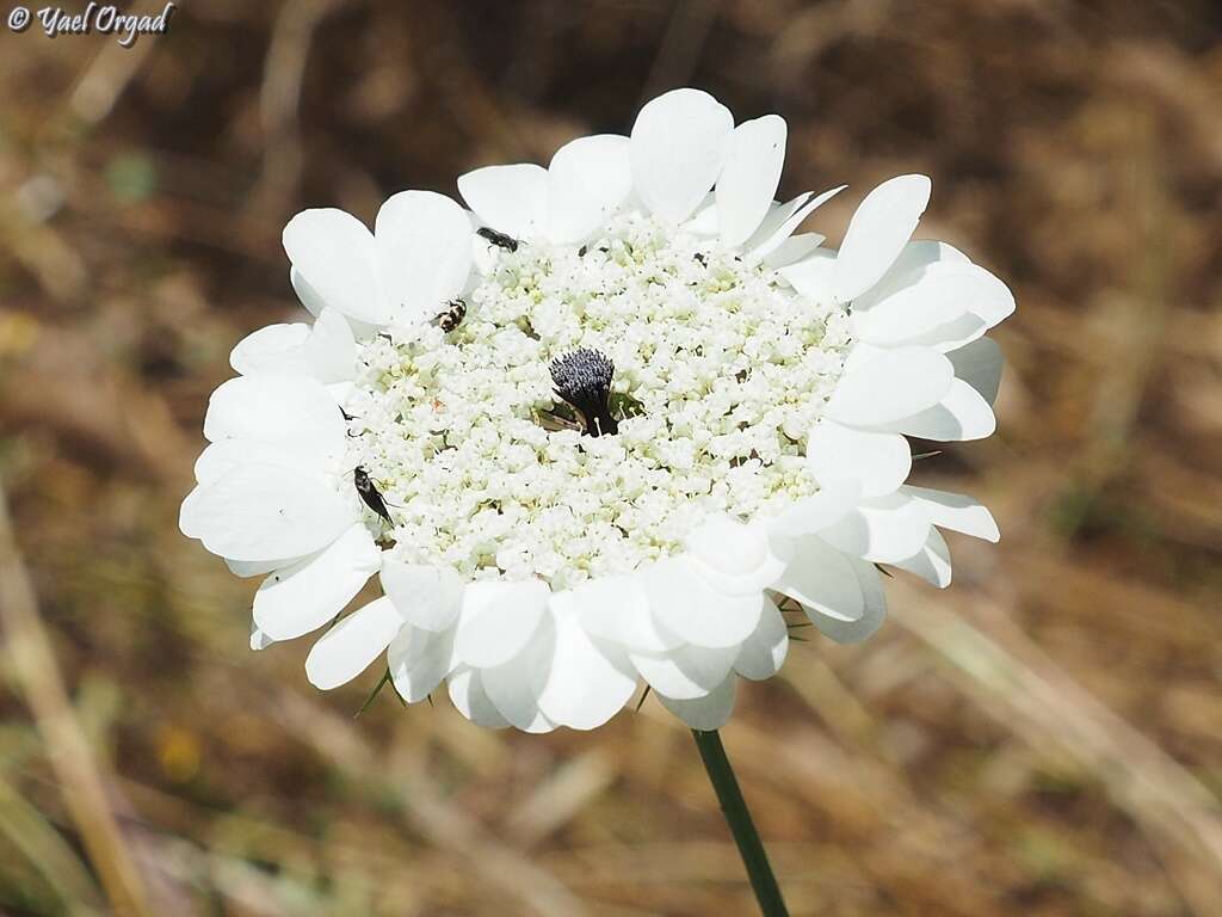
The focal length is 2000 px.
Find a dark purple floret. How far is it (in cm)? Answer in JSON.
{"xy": [587, 388], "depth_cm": 17.5}
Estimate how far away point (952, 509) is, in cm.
16.8
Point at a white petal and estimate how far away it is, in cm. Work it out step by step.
Pixel: (265, 514)
Opposite edges: (181, 516), (352, 512)
Size in the image = √((352 − 181)² + (516 − 512)²) = 171 px
Actual size ≈ 1.5 cm
Depth = focal length × actual size ÷ size in the image = 2000 × 1.5 ÷ 171 = 17.5 cm
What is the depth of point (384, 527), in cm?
17.5
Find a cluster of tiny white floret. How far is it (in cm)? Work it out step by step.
Pixel: (668, 400)
Opposite edges: (350, 466), (845, 334)
Size in the image = √((845 − 350)² + (466 − 334)²) = 512 px
Actual size ≈ 4.5 cm
Depth = focal length × actual size ÷ size in the image = 2000 × 4.5 ÷ 512 = 17.6 cm
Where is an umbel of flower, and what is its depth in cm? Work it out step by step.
Pixel: (597, 425)
Opposite edges: (181, 523), (1012, 309)
Size in the image = √((1012 − 181)² + (523 − 309)²) = 858 px
Actual size ≈ 7.5 cm
Depth = focal length × actual size ÷ size in the image = 2000 × 7.5 ÷ 858 = 17.5 cm
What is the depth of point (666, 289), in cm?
18.4
